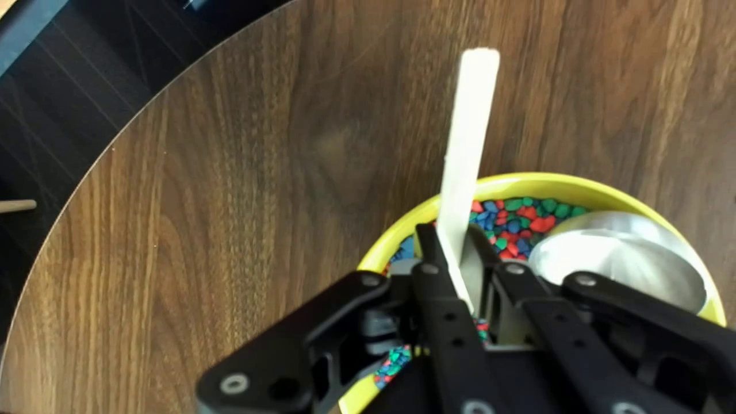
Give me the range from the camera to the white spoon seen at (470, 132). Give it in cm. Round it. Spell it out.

fourteen centimetres

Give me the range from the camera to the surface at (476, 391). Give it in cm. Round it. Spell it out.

seven centimetres

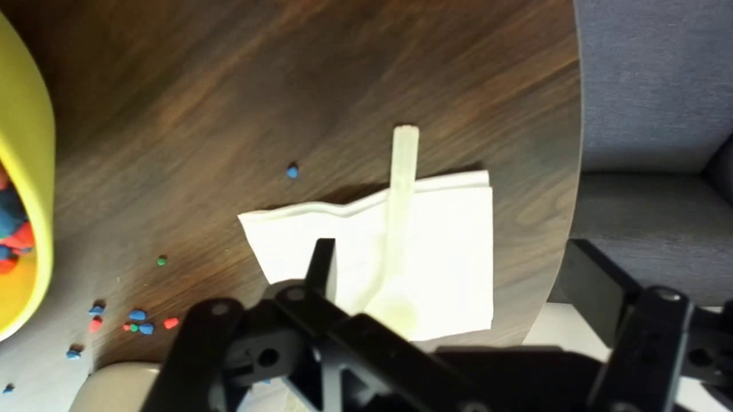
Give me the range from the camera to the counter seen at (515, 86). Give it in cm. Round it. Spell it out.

seventeen centimetres

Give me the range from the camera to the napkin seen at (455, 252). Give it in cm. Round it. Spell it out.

twenty-two centimetres

